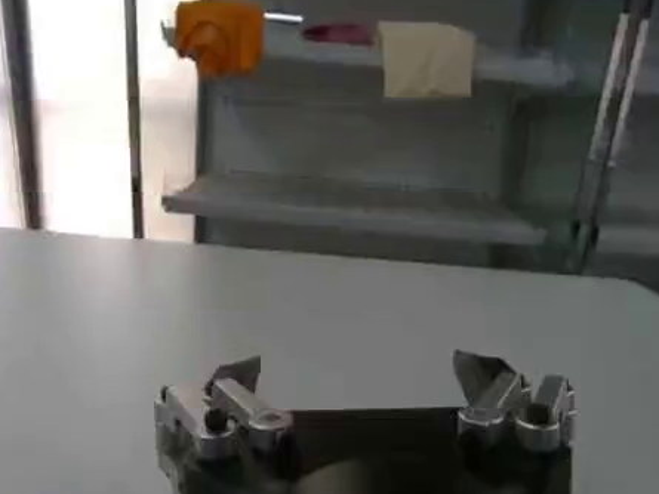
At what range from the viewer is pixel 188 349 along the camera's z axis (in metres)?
0.370

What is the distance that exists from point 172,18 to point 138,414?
3.562ft

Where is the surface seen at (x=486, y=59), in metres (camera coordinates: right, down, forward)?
(0.342, -0.406, 1.065)

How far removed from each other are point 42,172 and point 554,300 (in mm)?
1844

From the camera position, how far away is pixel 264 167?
5.005 feet

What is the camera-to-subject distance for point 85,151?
1773 millimetres

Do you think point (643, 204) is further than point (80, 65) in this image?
No

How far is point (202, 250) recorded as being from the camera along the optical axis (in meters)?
0.595

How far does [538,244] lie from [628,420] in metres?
0.890

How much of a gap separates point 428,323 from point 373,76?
1128mm

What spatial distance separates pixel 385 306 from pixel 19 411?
0.305 meters

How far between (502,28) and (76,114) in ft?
4.672

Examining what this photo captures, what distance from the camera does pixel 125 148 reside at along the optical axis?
1753mm

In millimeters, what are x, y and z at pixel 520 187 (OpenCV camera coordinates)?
(568, -177, 1440)

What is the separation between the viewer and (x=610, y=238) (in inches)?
45.50

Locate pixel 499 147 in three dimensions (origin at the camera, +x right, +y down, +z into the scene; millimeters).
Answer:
(510, -298, 1457)

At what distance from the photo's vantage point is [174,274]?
0.513m

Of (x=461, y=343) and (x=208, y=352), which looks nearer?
(x=208, y=352)

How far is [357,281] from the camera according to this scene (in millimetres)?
534

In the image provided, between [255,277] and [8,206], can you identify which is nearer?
[255,277]

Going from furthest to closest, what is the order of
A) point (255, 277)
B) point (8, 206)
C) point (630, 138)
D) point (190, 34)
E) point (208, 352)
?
point (8, 206) > point (630, 138) > point (190, 34) > point (255, 277) > point (208, 352)

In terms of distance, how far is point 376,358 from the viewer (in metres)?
0.379

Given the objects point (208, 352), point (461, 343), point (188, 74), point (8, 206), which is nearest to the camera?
point (208, 352)
